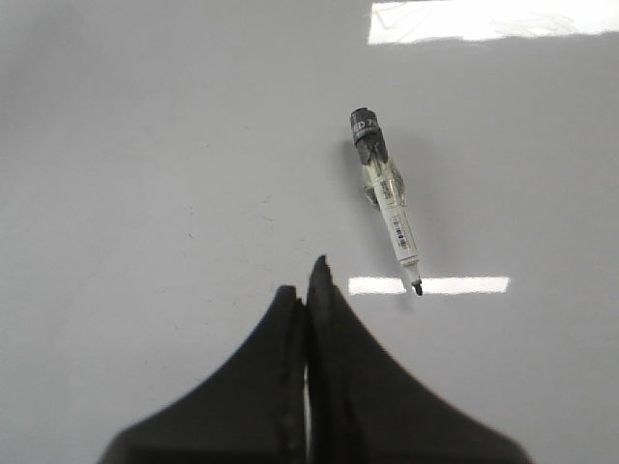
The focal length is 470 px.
| depth reading for the spot at (199, 348) | 33.5 centimeters. |
| camera-to-spot at (105, 259) distance | 35.1 centimeters. |
| nearer to lens (the spot at (280, 393) / the spot at (231, 50)) | The spot at (280, 393). |
| the spot at (474, 275) distance to camera | 34.4 centimeters. |
| depth of the spot at (99, 311) | 34.2 centimeters. |
| viewer distance to the spot at (103, 179) | 36.5 centimeters. |
| estimated 3D distance, the spot at (99, 311) to the spot at (280, 393) | 31.2 centimeters. |
| spatial distance the spot at (103, 179) to the spot at (231, 50) | 14.4 centimeters. |
